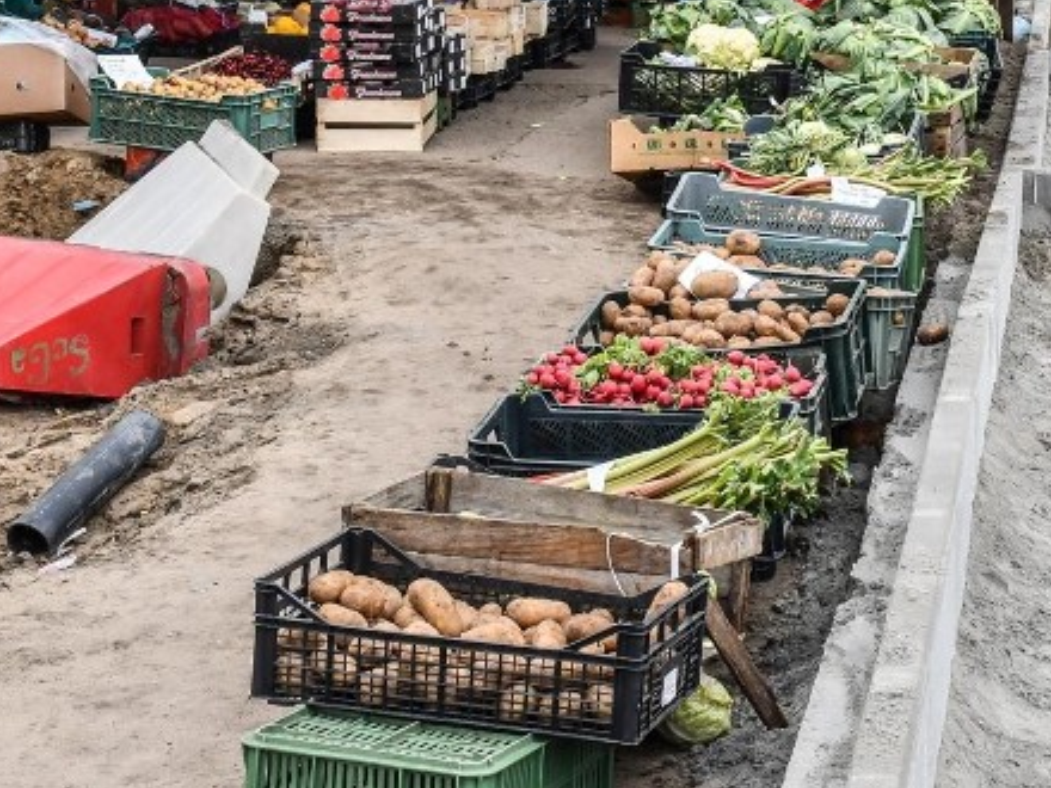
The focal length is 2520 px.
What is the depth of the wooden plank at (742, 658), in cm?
521.1
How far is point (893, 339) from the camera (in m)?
7.69
